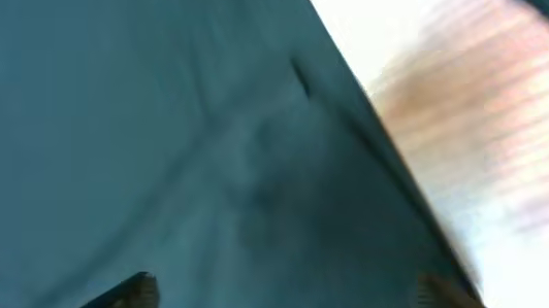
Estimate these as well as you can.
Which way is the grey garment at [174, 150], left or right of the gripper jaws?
left
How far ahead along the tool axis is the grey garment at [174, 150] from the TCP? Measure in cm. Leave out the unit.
9.1
